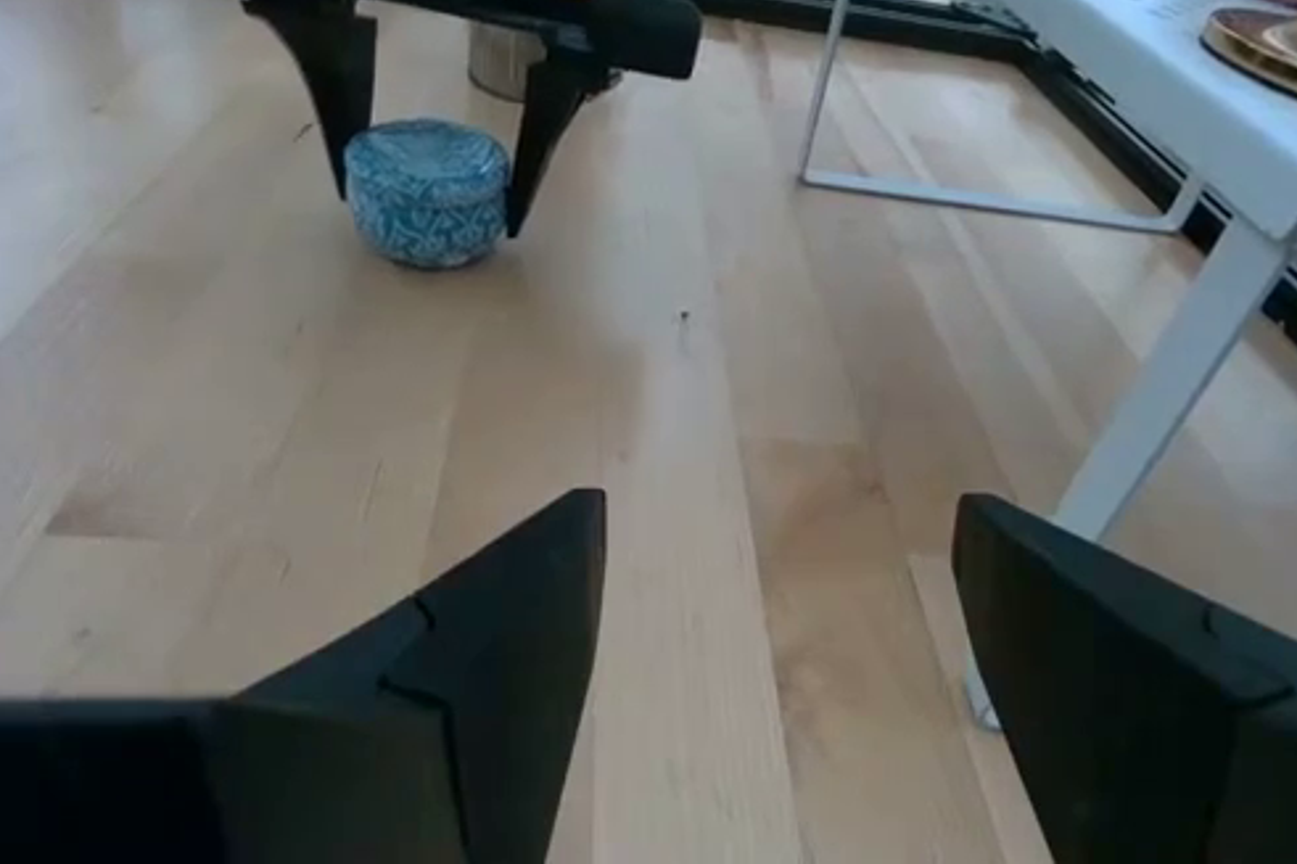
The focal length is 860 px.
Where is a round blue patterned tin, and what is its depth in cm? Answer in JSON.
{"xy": [429, 165], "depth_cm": 31.6}
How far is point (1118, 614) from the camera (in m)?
0.07
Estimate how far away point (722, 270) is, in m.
0.37
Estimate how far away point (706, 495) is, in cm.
26.6
